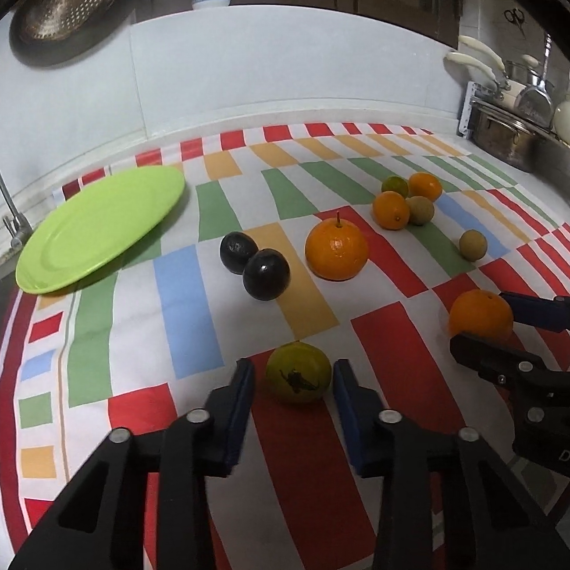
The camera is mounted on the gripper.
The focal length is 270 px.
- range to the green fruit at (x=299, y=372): 109 mm
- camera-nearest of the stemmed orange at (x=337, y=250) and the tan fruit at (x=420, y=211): the stemmed orange
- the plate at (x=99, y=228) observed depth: 223 mm
